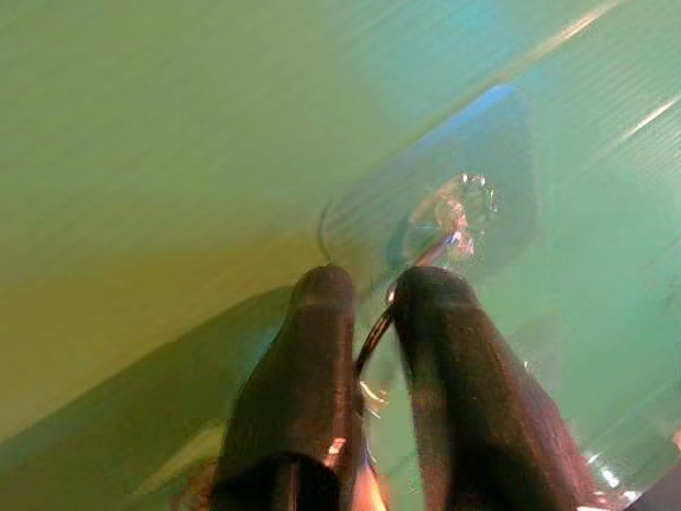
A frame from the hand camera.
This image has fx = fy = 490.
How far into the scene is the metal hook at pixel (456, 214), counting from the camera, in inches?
approx. 4.6 inches

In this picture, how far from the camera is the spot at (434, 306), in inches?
approx. 3.3 inches

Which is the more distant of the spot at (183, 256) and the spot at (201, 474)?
the spot at (201, 474)

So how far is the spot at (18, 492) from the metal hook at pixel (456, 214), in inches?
approx. 4.4 inches

